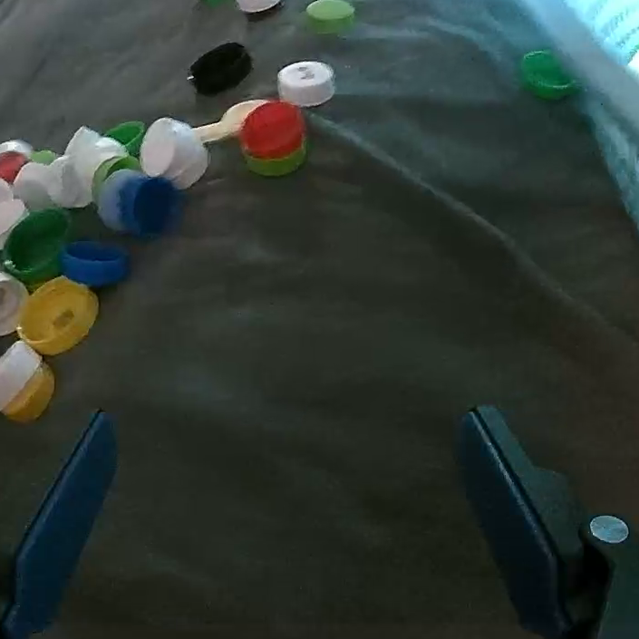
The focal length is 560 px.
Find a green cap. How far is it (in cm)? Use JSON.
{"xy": [541, 74], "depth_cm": 25.5}
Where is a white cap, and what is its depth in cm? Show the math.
Position in the image: (304, 82)
Endpoints: (278, 84), (334, 84)
Span in the image = 334 - 278 = 56 px
Real span ≈ 3.0 cm
Distance from the camera = focal length * real span / span in the image = 560 * 3.0 / 56 = 30.0 cm
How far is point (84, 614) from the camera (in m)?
0.174
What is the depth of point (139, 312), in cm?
24.3
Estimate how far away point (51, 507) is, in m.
0.079
